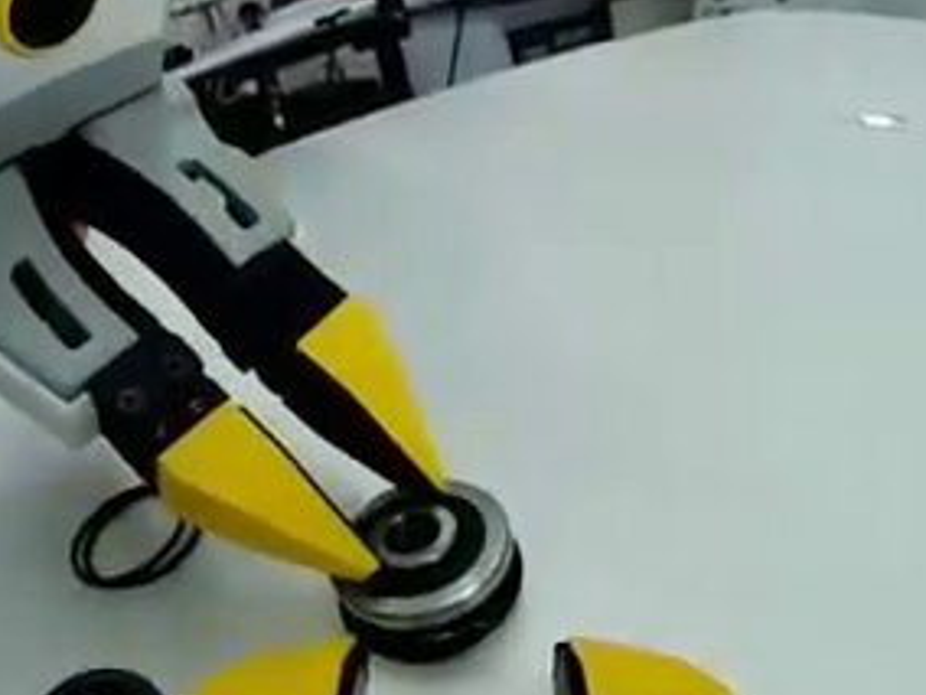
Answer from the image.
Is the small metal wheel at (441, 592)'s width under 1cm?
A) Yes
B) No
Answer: B
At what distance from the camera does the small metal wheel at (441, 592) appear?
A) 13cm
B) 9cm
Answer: A
